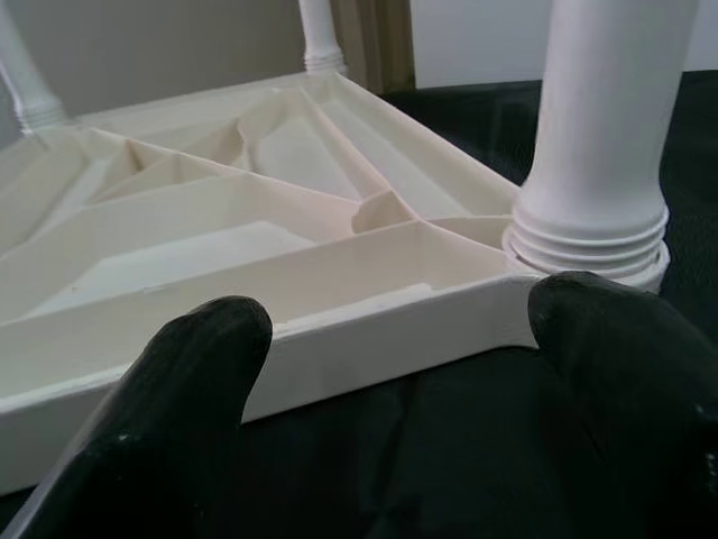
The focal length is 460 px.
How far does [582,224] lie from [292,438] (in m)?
0.126

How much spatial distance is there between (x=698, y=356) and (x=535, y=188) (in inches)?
4.06

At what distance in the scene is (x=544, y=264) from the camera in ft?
0.525

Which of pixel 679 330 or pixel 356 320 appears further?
pixel 356 320

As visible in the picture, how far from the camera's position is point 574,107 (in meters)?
0.139

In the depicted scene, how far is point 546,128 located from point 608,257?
0.159 feet

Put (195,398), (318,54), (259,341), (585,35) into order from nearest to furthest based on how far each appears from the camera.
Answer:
(195,398)
(259,341)
(585,35)
(318,54)

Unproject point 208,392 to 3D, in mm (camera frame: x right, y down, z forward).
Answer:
(-23, 20, 69)

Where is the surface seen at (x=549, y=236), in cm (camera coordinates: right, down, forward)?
(6.6, -0.9, 15.7)

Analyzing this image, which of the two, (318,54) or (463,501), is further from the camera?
(318,54)

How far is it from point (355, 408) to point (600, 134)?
12.6cm

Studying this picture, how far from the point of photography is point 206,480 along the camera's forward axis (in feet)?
0.224

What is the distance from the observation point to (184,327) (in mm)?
75

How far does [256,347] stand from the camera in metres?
0.092

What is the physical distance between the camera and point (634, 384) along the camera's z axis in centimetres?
6.6

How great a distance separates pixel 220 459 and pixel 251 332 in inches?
0.96

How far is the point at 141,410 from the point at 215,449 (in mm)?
17

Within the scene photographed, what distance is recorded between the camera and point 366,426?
6.48 inches

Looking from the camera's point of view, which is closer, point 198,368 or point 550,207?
point 198,368

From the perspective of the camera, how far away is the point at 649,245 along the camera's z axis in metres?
0.155

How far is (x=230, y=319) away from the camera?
83 millimetres

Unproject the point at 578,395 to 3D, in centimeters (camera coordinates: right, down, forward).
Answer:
(4.0, 2.4, 8.2)

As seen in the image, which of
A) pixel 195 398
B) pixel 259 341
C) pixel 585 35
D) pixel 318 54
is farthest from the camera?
pixel 318 54
